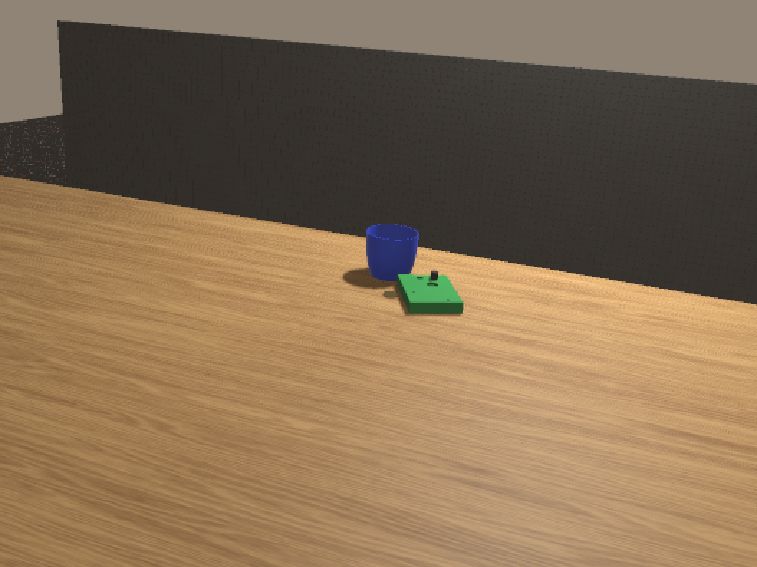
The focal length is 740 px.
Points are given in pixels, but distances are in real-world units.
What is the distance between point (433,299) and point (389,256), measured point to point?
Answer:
approx. 0.121 m
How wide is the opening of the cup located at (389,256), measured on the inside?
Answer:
approx. 0.081 m
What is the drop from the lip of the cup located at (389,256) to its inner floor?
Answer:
approx. 0.068 m
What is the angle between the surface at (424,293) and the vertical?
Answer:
approx. 88 degrees
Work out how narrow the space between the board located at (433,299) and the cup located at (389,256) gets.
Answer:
approx. 0.009 m
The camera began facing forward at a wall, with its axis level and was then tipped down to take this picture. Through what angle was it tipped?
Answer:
approx. 21 degrees
